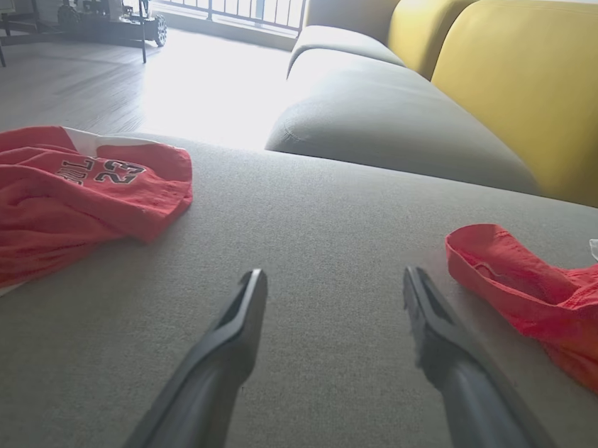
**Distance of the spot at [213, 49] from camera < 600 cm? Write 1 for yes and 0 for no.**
1

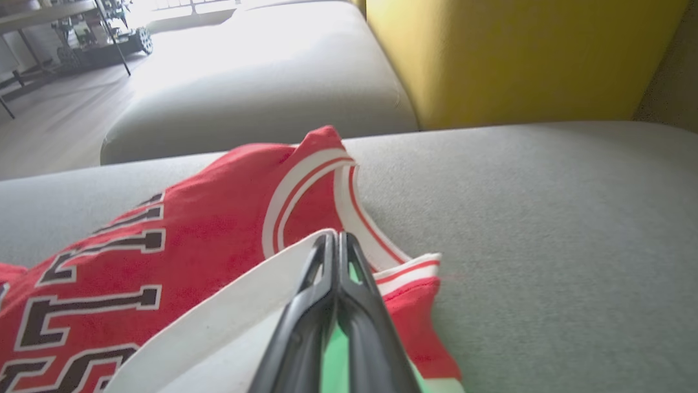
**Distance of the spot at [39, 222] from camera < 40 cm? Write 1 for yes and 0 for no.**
1

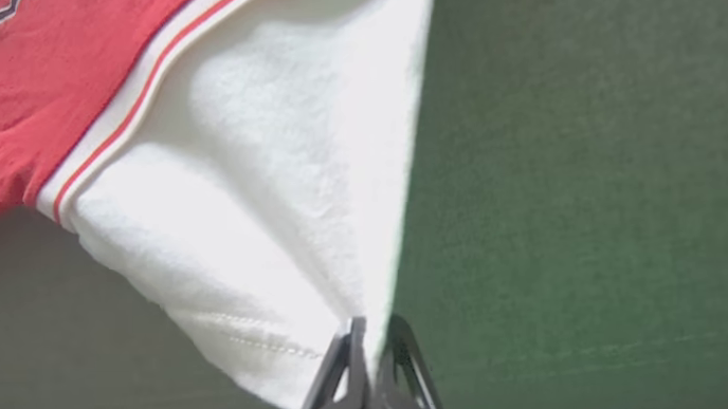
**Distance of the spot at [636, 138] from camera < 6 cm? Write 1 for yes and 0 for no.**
0

